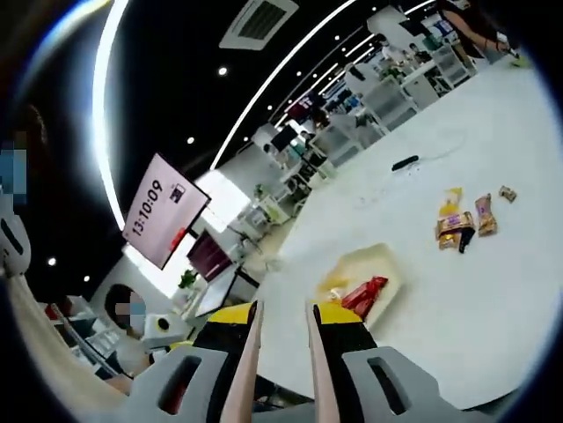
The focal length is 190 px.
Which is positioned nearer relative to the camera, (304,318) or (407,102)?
(304,318)

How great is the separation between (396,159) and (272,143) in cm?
372.7

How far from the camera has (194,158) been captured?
13.309ft

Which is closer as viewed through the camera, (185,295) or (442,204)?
(442,204)

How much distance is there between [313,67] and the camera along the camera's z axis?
424.9 cm

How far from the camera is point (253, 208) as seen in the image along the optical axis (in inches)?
186.63

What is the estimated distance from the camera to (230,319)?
8.0 centimetres

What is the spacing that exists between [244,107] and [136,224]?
381.9cm

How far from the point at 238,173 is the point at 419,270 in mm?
5977

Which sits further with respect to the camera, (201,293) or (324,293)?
(201,293)

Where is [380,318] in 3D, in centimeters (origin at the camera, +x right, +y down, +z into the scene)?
(16.6, 17.3, 25.8)

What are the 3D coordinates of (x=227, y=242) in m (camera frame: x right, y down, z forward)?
(-1.557, 0.655, 4.871)

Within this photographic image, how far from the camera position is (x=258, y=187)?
13.945 ft

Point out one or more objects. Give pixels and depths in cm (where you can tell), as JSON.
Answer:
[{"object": "container", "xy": [387, 264], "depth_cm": 33.1}, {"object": "white bench", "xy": [493, 300]}]

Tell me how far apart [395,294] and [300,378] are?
0.799 feet

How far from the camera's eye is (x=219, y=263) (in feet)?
2.954

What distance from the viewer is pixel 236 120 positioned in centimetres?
389.4

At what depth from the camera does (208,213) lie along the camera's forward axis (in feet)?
16.048
